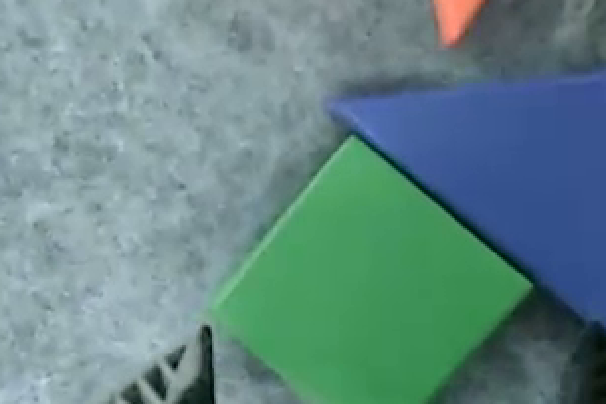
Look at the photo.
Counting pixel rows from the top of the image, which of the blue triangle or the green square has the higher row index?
the green square

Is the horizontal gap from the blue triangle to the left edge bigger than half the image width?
yes

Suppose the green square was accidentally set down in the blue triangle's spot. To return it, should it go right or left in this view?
left

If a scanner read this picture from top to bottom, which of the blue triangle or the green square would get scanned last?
the green square

